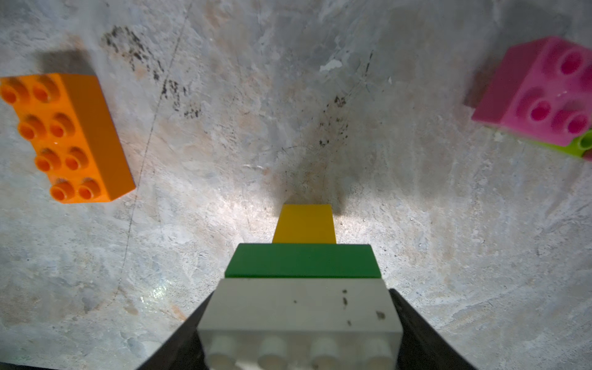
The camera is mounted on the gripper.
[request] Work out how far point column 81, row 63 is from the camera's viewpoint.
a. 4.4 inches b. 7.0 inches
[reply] a
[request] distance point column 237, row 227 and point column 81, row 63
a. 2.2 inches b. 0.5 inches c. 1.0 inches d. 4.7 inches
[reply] d
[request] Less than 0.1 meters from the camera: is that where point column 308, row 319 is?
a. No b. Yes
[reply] b
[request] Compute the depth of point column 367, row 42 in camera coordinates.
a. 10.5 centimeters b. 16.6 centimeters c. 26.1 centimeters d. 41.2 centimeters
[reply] a
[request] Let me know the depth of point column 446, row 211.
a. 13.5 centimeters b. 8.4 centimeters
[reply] a
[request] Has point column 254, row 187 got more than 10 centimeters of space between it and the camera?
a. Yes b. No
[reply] a
